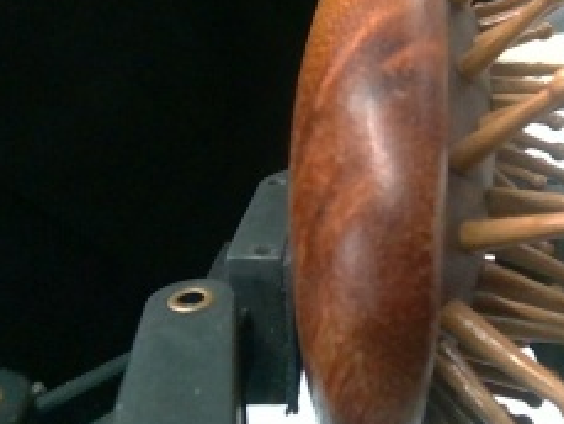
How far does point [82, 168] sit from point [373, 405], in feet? 4.0 feet
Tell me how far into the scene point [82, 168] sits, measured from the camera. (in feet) 3.9 feet
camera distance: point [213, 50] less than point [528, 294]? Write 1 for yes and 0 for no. 0
